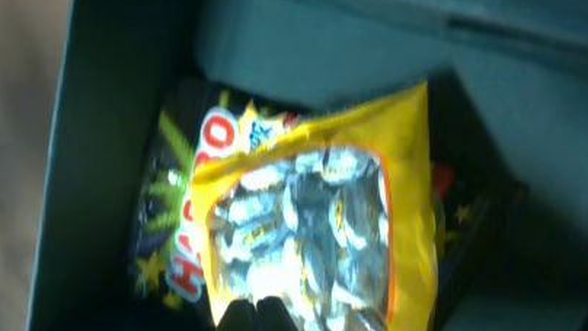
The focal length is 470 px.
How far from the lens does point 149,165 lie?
225 mm

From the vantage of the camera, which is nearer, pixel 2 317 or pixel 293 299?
pixel 293 299

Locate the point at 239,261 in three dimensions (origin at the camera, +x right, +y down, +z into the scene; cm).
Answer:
(-2.0, 3.5, 17.4)

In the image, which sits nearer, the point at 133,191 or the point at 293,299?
the point at 293,299

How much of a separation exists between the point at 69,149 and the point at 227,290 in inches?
3.19

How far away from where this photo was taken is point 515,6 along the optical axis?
0.334 ft

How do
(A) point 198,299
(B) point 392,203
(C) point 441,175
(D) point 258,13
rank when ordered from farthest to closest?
(A) point 198,299
(D) point 258,13
(C) point 441,175
(B) point 392,203

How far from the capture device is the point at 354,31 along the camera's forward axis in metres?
0.194

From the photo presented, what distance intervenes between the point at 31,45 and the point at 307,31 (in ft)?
0.584

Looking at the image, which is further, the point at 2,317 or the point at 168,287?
the point at 2,317

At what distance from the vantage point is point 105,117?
0.607 ft

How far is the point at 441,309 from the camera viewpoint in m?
0.194

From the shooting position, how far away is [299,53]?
0.673ft

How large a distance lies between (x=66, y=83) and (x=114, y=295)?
125 mm

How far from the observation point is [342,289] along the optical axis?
15.8 centimetres

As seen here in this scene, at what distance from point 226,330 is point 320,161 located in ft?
0.303

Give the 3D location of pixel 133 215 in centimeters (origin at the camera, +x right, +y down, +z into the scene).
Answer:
(-8.1, 2.5, 23.0)

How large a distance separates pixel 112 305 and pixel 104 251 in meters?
0.036

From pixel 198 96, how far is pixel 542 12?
0.506 ft

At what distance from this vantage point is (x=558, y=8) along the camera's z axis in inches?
3.93

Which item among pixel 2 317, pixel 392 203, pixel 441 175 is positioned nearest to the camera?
pixel 392 203

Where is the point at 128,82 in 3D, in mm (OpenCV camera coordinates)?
(-68, -34, 189)

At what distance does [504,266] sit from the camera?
0.189 m
